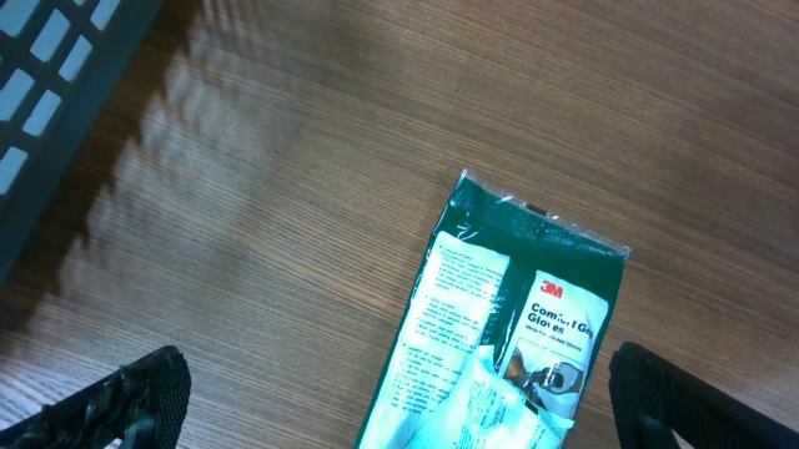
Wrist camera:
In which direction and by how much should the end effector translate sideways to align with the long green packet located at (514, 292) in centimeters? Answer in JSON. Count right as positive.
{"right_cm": 7.6}
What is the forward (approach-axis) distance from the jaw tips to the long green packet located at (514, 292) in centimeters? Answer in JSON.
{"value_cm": 15.1}
